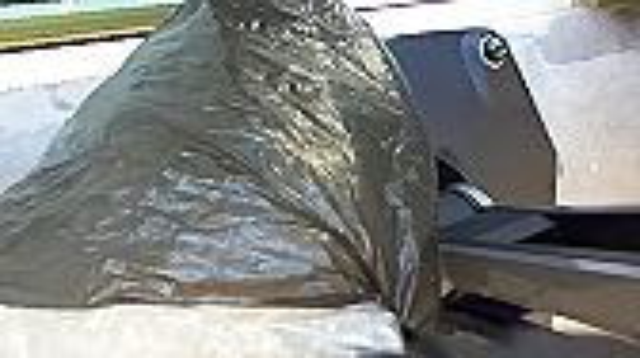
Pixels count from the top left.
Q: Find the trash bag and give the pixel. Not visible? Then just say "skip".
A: (238, 173)
